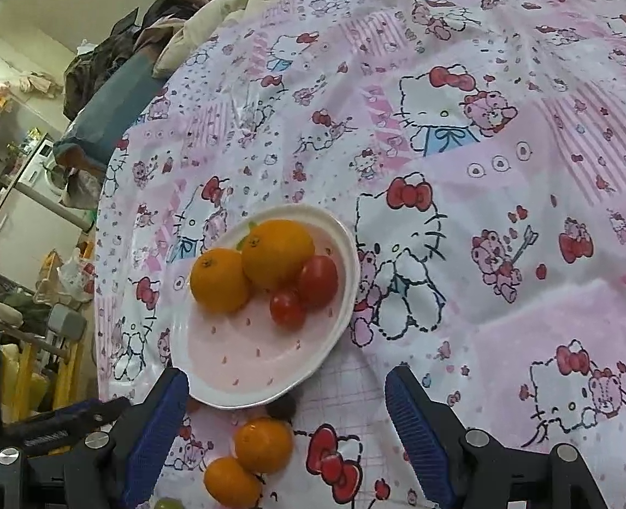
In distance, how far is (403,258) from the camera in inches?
9.34

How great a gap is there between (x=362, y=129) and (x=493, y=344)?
0.25m

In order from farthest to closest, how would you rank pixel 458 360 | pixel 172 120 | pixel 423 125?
pixel 172 120, pixel 423 125, pixel 458 360

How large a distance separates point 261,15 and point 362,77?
0.44 meters

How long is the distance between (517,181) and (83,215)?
9.723 feet

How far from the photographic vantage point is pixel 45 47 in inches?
80.61

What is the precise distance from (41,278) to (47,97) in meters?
1.78

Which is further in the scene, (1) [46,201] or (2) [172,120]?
(1) [46,201]

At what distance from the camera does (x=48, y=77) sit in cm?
201.6

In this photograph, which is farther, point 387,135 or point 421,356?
point 387,135

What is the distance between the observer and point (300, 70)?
0.46 meters

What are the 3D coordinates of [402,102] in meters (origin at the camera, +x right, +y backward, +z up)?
(0.097, -0.327, 0.163)

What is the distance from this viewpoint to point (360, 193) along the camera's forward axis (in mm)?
299

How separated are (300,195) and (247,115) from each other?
0.729 ft

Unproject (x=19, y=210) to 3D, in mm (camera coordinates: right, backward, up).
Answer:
(-2186, -1812, 403)

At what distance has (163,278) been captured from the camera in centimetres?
38.8

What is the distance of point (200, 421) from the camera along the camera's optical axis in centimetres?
26.9

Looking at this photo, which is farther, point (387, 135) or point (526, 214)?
point (387, 135)

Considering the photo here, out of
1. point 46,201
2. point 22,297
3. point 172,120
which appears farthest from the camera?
point 46,201

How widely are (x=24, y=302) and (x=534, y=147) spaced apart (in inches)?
99.46

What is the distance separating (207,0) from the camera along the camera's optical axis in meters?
0.99

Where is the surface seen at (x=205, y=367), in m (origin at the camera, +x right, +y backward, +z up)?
(-0.098, -0.283, -0.101)

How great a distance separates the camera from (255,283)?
287 millimetres
